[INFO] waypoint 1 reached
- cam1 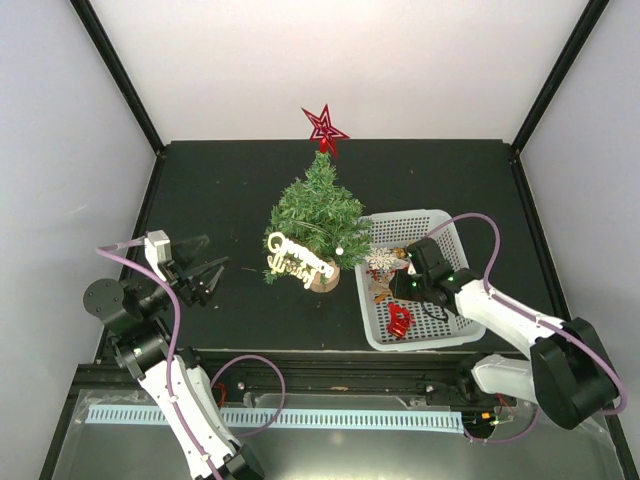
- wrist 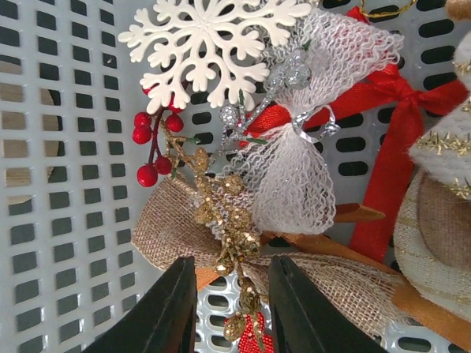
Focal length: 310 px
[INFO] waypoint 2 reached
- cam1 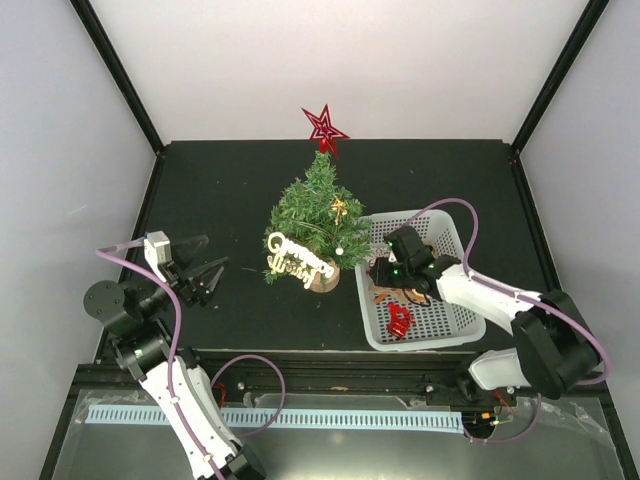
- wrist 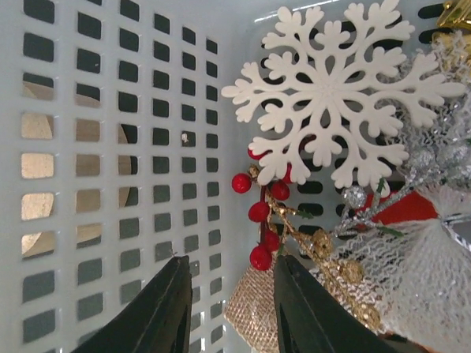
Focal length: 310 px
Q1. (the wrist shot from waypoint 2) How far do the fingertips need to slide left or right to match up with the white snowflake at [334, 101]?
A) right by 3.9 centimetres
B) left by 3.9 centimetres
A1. A

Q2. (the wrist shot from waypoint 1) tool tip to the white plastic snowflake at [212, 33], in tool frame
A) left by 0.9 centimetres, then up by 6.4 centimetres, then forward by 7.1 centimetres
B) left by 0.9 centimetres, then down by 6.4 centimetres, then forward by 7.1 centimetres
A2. A

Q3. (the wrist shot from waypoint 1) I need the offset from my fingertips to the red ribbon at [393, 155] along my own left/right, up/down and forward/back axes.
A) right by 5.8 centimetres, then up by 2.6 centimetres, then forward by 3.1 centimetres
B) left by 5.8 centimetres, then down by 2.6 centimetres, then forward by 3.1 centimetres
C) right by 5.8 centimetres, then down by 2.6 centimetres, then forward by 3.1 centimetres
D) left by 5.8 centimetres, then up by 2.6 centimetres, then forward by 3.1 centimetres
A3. A

